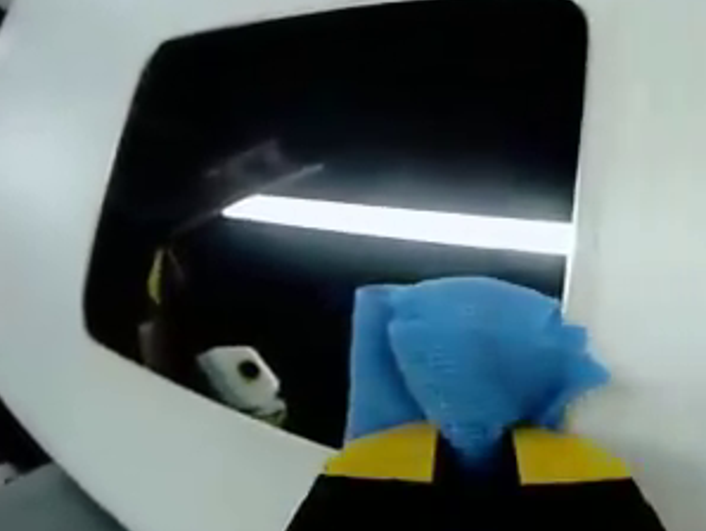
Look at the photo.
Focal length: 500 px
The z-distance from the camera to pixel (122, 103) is 26 centimeters.
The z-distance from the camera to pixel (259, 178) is 19 centimeters.
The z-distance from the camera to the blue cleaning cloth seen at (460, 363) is 10 centimeters.
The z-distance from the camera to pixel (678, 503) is 10 centimeters.
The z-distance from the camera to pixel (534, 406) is 10 centimeters.
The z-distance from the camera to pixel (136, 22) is 28 centimeters.
